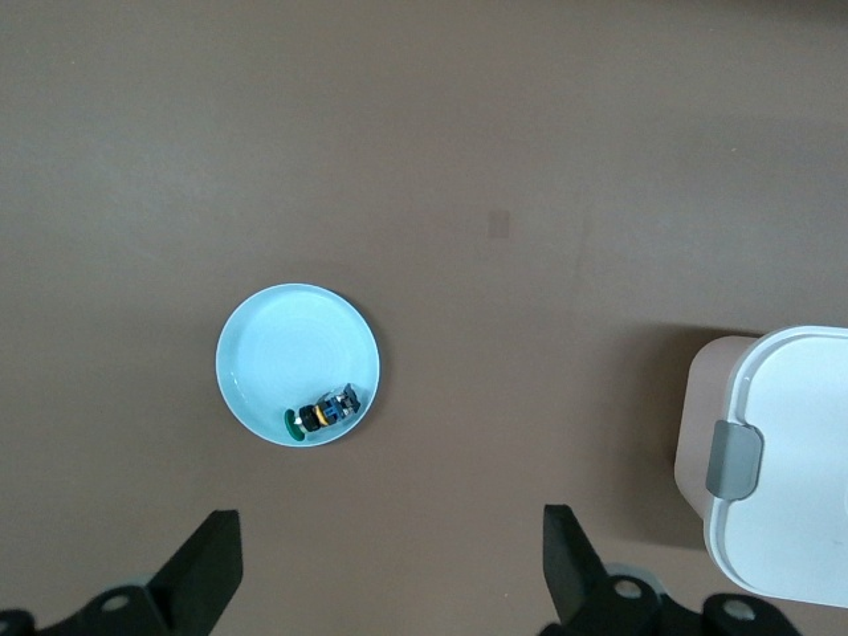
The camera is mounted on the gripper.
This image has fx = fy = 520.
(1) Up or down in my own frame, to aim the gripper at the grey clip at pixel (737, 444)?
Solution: Shift down.
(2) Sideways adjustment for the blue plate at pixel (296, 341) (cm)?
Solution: About 14.1 cm to the left.
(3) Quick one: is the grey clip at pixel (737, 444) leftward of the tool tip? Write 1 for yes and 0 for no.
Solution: 0
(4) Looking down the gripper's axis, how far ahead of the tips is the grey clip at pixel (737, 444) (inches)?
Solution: Still 10.1 in.
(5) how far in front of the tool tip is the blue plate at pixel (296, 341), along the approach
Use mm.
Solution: Around 422 mm to go.
